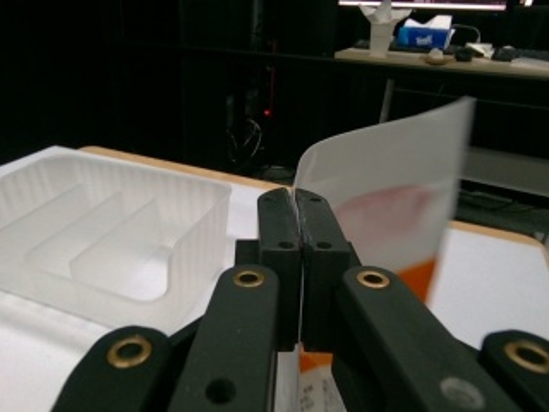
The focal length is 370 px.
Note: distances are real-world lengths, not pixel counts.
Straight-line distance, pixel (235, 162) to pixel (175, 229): 163 cm.
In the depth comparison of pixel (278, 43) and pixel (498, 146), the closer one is pixel (498, 146).
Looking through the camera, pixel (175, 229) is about 40 cm away.
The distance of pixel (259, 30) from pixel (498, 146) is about 130 cm.
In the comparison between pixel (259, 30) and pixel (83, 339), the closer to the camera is pixel (83, 339).
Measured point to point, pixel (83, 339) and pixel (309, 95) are 160 cm apart.
